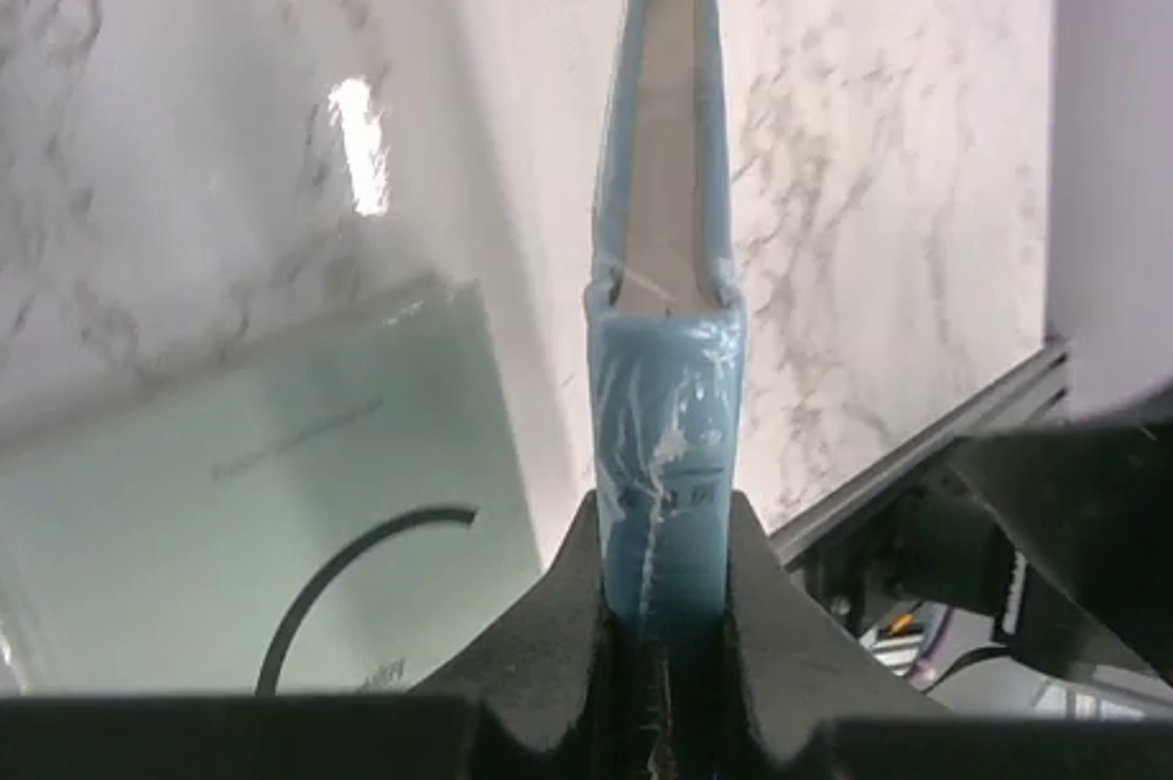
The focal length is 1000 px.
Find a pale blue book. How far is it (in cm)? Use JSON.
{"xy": [664, 299], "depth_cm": 7.7}
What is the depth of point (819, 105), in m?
0.478
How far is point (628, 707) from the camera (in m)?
0.101
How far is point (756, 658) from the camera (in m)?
0.083
